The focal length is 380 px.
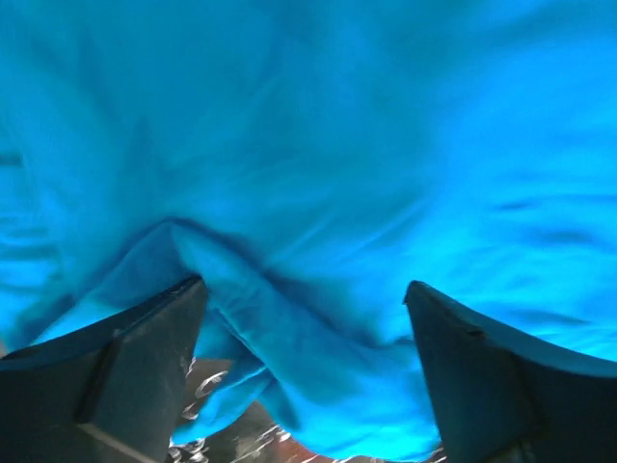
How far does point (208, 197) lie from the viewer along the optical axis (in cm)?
12.9

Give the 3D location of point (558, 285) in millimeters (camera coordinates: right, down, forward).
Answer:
(139, 28, 208)

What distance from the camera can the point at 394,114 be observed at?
122 mm

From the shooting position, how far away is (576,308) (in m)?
0.228

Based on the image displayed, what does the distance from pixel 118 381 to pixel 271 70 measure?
89 millimetres

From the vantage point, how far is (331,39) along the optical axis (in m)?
0.103

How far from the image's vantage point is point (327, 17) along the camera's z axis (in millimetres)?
99

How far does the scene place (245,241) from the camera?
0.474 feet

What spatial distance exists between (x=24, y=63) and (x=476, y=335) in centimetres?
12.9

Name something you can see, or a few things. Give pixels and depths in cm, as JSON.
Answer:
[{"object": "teal shirt", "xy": [308, 146], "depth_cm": 12.4}]

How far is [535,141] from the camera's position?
0.142m

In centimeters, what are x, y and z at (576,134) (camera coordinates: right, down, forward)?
(10.3, -3.9, 14.4)

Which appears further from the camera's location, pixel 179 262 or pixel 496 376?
pixel 179 262

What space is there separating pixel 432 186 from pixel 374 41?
0.202ft

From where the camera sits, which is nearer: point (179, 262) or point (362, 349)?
point (179, 262)

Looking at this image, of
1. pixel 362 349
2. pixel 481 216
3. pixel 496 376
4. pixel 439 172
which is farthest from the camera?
pixel 362 349

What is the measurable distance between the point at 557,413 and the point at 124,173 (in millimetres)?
124

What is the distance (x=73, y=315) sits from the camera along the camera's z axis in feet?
0.481
